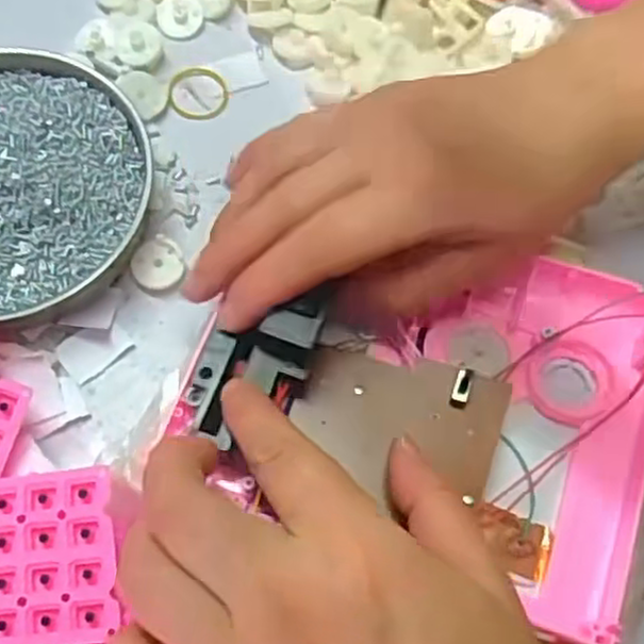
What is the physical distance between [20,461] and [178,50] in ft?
0.730

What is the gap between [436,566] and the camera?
0.211 metres

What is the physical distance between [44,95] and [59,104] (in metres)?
0.010

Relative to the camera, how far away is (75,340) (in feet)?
1.049

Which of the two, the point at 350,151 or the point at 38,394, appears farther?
the point at 38,394

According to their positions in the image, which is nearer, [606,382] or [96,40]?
[606,382]

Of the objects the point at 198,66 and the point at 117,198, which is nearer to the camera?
the point at 117,198

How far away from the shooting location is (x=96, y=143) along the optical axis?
340 mm

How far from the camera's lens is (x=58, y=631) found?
0.249 m

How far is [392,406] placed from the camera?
28.4 centimetres

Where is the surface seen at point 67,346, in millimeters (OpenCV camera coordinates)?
(-108, 10, 318)

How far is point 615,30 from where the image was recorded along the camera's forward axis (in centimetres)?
29.3

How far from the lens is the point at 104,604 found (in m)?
0.254

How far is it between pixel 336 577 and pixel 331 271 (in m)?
0.100

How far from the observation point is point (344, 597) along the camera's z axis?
0.198 m

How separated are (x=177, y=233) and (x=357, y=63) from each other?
124 mm

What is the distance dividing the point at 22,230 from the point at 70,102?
6.3cm

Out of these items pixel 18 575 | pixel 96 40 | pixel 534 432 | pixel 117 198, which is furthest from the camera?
pixel 96 40

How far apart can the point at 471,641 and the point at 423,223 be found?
0.414 ft

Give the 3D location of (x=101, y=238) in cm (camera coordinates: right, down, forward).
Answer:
(-9.7, -3.6, 33.1)

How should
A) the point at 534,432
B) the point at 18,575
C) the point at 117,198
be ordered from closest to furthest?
1. the point at 18,575
2. the point at 534,432
3. the point at 117,198

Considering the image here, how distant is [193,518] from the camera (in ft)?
0.680

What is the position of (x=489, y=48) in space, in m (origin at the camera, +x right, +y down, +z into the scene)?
(0.079, -0.132, 0.388)
